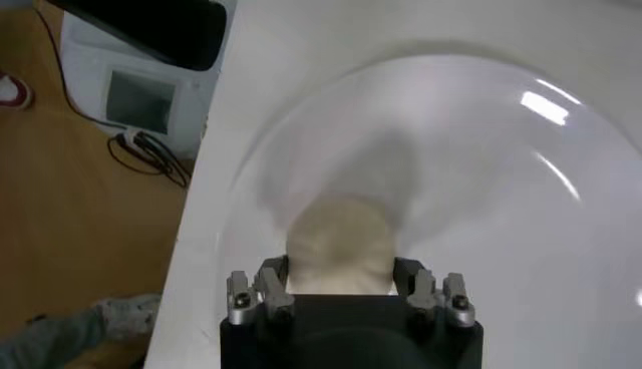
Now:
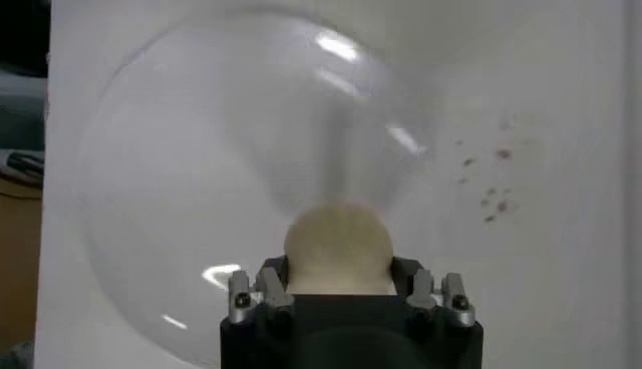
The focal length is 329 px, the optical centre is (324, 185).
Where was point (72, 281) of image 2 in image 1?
[190, 323]
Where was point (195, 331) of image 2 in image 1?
out of view
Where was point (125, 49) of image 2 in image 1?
[301, 73]
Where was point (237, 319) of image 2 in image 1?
on the gripper
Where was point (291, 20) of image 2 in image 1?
[520, 71]
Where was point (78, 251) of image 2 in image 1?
[203, 291]
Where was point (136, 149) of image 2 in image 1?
[291, 194]
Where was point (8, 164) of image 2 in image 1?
[134, 141]
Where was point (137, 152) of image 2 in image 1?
[291, 197]
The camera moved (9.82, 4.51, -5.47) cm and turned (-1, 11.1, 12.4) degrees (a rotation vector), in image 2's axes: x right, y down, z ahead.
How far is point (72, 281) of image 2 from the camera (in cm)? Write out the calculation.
Same point in image 1: (190, 323)
Lens distortion: small
With the camera's turn undone = (190, 323) rotated by (1, -11.1, -12.4) degrees = (147, 364)
Shift in y = 364 - 281 = 83 px
Pixels from centre = 364 - 185 = 179 px
Depth = (focal length * move down - pixels from centre * move ahead) / shift = (329 * 4.51 - 179 * (-5.47)) / 83 = (1483.79 - (-979.13)) / 83 = 2462.92 / 83 = 29.7 cm
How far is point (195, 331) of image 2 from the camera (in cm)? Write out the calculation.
Same point in image 1: out of view, so can't triangulate
Depth ≈ 30.5 cm
